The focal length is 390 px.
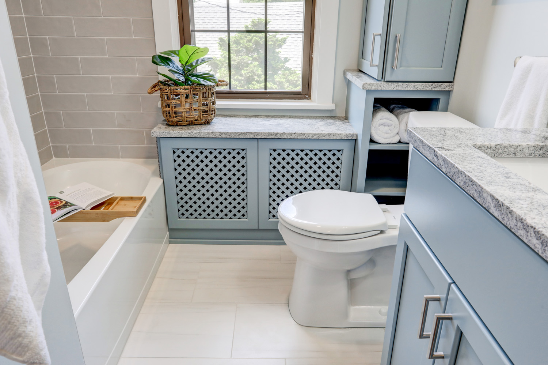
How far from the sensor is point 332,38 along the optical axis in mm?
2201

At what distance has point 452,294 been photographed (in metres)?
0.79

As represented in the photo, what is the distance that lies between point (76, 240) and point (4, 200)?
5.47ft

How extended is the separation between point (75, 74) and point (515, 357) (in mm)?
2438

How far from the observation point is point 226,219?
7.32 feet

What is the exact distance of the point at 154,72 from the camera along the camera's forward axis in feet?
7.45

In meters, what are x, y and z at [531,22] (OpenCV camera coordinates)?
(0.88, -0.55, 1.33)

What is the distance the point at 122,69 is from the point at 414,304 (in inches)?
79.7

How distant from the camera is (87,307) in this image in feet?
4.09

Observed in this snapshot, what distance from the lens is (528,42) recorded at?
1.36 m

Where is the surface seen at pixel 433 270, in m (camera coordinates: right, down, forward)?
(0.36, 0.20, 0.87)

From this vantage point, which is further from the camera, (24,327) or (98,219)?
(98,219)

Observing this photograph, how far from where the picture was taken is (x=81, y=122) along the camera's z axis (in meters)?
2.38

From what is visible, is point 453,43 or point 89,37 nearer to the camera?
point 453,43

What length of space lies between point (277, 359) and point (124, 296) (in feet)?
2.18

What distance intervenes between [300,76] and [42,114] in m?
1.58

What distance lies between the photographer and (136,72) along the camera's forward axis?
2.27 m

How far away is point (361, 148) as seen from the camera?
198 cm

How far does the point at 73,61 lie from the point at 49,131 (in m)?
0.47

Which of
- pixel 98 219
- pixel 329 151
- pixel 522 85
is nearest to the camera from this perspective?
pixel 522 85

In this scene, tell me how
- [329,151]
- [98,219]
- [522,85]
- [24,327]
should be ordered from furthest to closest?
[329,151]
[98,219]
[522,85]
[24,327]

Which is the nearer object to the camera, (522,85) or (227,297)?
(522,85)

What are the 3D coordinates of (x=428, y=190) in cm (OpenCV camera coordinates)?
(36, 2, 91)
